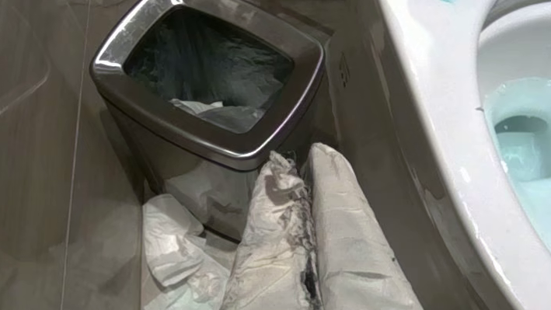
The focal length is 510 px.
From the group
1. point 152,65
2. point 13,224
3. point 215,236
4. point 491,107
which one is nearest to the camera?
point 13,224

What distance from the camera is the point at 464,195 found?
35.6cm

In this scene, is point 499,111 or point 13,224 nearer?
point 13,224

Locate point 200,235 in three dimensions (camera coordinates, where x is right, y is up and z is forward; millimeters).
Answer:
(-118, -127, 782)

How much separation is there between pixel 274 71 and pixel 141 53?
0.538 ft

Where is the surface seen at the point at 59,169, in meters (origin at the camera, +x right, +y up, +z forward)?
(-0.224, -0.015, 0.513)

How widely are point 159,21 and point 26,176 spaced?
10.75 inches

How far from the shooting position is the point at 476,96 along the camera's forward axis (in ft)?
1.314

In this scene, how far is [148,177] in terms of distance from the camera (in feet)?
2.471

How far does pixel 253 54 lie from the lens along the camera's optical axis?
0.630m

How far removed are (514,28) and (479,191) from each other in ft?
0.704

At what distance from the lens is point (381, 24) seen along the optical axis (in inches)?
17.74

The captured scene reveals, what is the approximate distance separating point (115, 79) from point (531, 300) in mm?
467

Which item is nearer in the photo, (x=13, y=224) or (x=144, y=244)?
(x=13, y=224)

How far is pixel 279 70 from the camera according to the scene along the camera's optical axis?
626 mm

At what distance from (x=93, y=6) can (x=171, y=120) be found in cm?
22.0

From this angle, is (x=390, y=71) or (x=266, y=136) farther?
(x=266, y=136)

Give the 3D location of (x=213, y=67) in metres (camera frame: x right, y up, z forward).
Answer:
(-0.084, 0.118, 0.688)

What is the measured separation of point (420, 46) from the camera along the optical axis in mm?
425

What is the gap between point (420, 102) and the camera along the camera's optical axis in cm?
39.8

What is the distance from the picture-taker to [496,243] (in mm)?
338

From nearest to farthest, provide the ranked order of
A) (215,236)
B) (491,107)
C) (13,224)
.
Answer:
(13,224)
(491,107)
(215,236)

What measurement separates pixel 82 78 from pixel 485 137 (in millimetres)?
455
